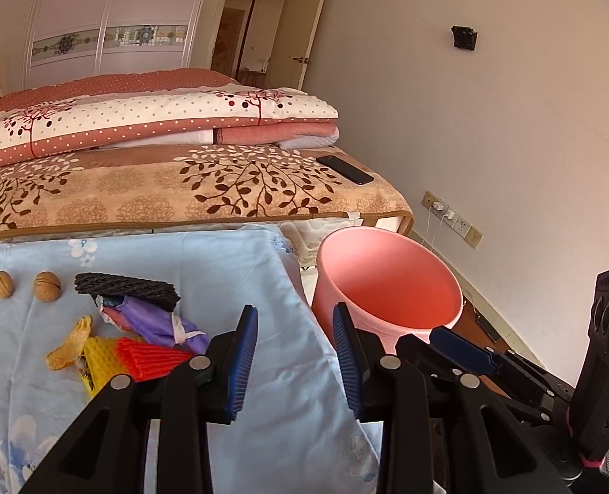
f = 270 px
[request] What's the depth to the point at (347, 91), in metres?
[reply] 1.873 metres.
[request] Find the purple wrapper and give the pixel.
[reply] (157, 319)
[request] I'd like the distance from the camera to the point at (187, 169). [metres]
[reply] 0.498 metres.
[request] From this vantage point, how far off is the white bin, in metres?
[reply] Not found.
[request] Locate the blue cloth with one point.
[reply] (205, 269)
